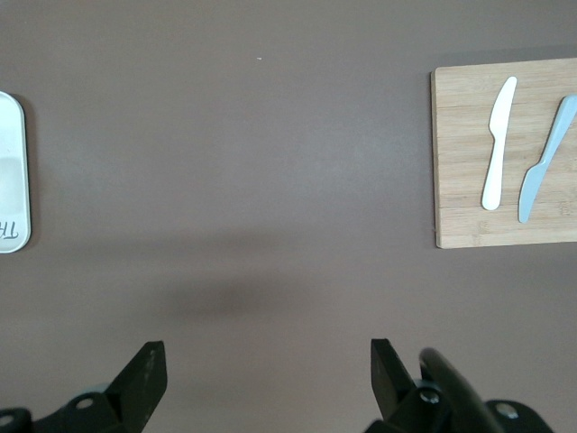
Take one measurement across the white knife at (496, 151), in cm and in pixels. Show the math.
Real size: about 16.7 cm
Edges: (488, 209), (506, 81)
Size in pixels = sqrt((506 - 488)^2 + (209 - 81)^2) = 129 px
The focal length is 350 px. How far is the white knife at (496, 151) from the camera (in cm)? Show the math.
Distance = focal length * real size / size in pixels = 350 * 16.7 / 129 = 45.3 cm
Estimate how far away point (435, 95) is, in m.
0.451
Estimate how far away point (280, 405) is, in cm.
50.0
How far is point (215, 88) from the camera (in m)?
0.468
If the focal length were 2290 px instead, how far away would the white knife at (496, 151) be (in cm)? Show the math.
Distance = focal length * real size / size in pixels = 2290 * 16.7 / 129 = 296.5 cm
